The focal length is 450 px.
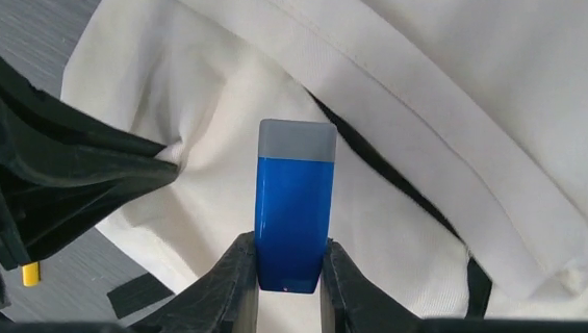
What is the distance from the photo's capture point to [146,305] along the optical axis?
0.37 m

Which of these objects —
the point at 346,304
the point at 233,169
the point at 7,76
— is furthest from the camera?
the point at 233,169

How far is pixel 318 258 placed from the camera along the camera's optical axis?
0.411 feet

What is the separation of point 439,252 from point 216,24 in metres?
0.15

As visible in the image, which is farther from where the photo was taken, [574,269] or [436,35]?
[436,35]

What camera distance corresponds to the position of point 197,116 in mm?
219

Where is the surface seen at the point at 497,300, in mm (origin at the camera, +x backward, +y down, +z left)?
(-183, 56, -85)

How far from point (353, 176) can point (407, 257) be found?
0.04m

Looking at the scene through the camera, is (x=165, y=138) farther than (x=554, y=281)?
Yes

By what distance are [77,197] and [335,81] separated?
0.12 meters

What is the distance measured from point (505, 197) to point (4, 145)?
0.17m

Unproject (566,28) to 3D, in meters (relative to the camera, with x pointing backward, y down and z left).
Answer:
(-0.184, -0.056, -0.111)

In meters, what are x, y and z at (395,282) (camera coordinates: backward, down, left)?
(-0.194, 0.051, -0.045)

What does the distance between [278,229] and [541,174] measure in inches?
4.24

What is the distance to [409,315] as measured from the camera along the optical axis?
0.271 feet

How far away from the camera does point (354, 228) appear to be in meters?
0.19

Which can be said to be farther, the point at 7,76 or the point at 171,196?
the point at 171,196

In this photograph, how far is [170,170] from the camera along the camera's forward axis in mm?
227

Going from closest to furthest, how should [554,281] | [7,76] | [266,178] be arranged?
[266,178]
[7,76]
[554,281]

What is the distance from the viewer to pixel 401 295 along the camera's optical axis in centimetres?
19.6

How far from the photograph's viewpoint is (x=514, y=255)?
0.572ft

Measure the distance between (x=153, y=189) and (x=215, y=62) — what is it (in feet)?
0.24

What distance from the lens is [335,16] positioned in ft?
0.69
